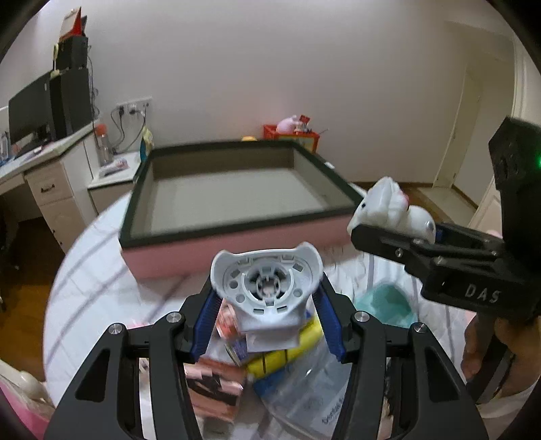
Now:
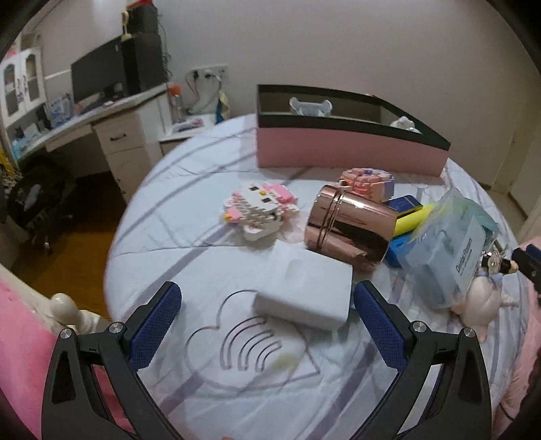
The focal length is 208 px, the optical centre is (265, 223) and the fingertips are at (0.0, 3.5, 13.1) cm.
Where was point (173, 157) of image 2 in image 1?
[69, 265]
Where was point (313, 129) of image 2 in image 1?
[184, 241]
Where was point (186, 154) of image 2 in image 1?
[78, 262]
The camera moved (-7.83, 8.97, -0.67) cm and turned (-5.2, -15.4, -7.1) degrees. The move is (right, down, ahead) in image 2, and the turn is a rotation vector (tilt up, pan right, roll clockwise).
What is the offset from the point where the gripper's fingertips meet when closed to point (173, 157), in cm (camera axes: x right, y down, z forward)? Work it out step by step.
Same point in image 1: (69, 265)
Lens distortion: too large to triangulate
Depth by eye ≈ 23.5 cm
Right of the camera ≈ -11.6 cm
Down from the camera ≈ -8.2 cm
Offset = (right, down, depth) − fingertips = (-11.6, -8.2, 23.5) − (0.0, 3.5, 13.1) = (-11.6, -11.7, 10.4) cm
Between the fingers? no
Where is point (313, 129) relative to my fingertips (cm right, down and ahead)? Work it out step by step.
Same point in image 1: (184, 241)
Lens distortion: too large to triangulate
Depth by eye ≈ 19.3 cm
Right of the camera ≈ 4.9 cm
Down from the camera ≈ -9.6 cm
Offset = (right, down, depth) − fingertips = (4.9, -9.6, 19.3) − (0.0, 3.5, 13.1) = (4.9, -13.1, 6.2) cm
Between the fingers? no
